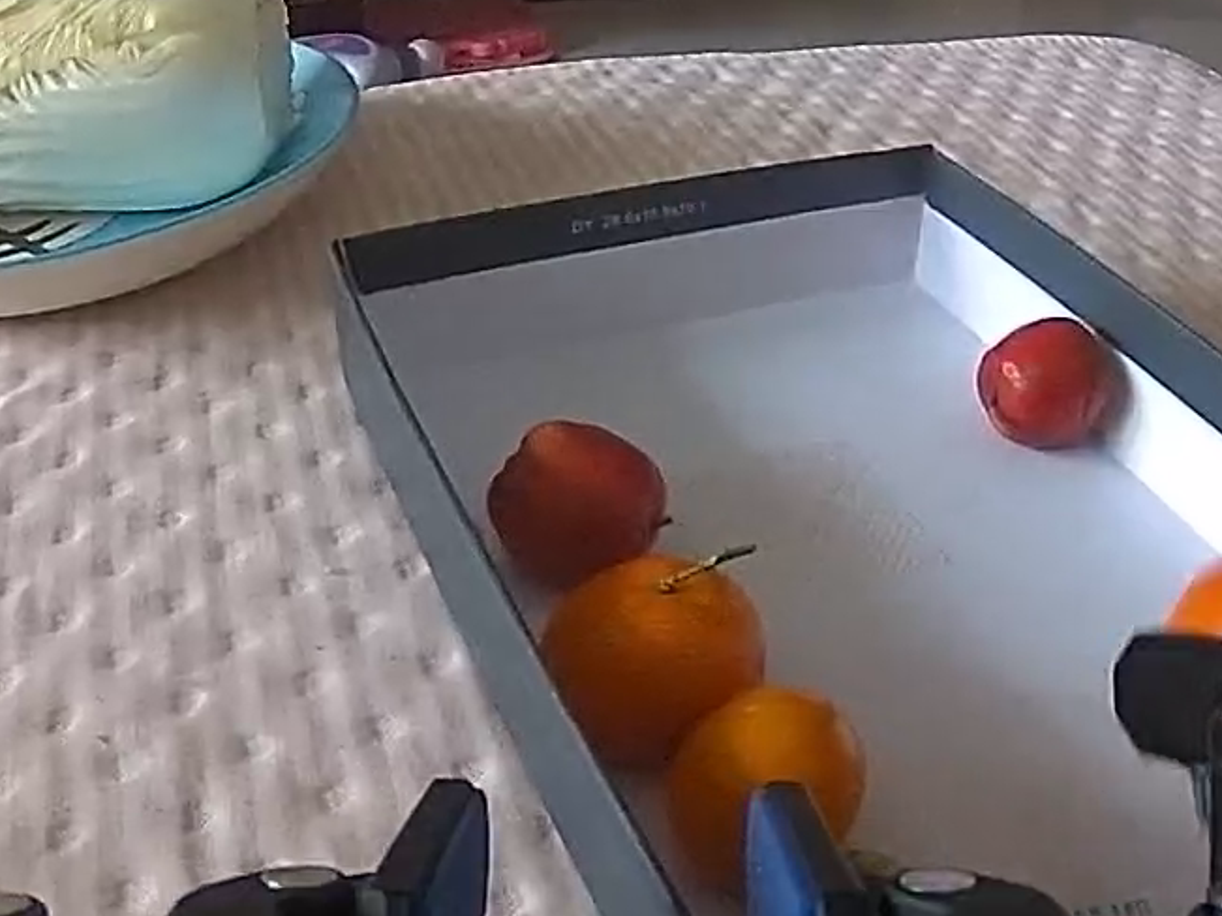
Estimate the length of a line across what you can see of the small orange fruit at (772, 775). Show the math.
True size ≈ 3.2 cm
Edges: (674, 825), (855, 734)
Size in the image = √((855 − 674)² + (825 − 734)²) = 203 px
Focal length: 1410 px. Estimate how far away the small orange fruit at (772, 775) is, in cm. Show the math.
Depth = focal length × true size / size in the image = 1410 × 3.2 / 203 = 22.2 cm
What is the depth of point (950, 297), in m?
0.386
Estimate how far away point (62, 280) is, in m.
0.352
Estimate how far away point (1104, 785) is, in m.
0.245
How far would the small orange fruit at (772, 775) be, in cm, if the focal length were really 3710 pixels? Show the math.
Depth = focal length × true size / size in the image = 3710 × 3.2 / 203 = 58.5 cm
